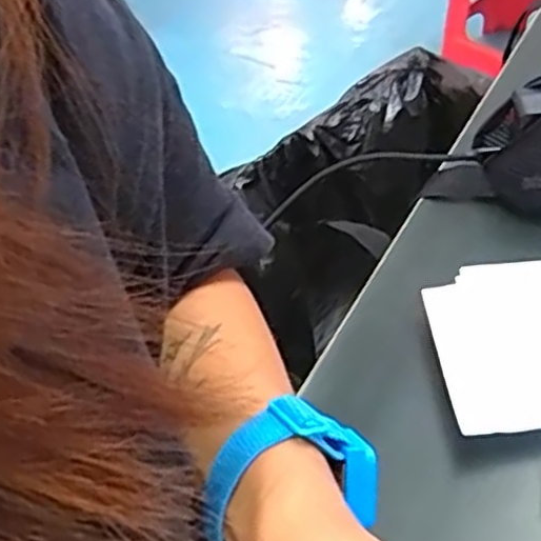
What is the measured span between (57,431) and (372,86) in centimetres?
71.1

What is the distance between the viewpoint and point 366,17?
7.315 feet

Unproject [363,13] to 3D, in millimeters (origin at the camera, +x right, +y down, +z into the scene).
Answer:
(295, -827, 2244)

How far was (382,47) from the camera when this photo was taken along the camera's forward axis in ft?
7.28

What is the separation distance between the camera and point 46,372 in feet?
0.65

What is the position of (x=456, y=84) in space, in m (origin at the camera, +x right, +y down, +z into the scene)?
(0.227, -0.229, 0.851)

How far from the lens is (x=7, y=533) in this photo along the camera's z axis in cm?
19.2

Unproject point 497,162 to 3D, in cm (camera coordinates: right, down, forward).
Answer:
(15.6, -7.5, 47.9)

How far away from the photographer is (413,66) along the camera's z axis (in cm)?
87.1

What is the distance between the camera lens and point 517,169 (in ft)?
1.55

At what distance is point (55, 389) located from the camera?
0.20 meters

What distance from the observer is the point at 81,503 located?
20.3cm

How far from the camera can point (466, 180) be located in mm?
501
